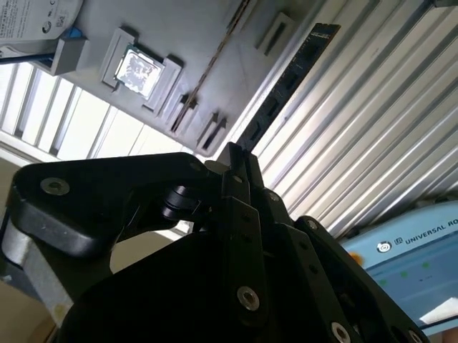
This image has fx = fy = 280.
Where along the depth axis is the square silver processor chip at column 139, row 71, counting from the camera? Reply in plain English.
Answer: It's 260 millimeters away.
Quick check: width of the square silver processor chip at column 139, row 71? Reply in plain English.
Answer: Looks like 36 millimeters.
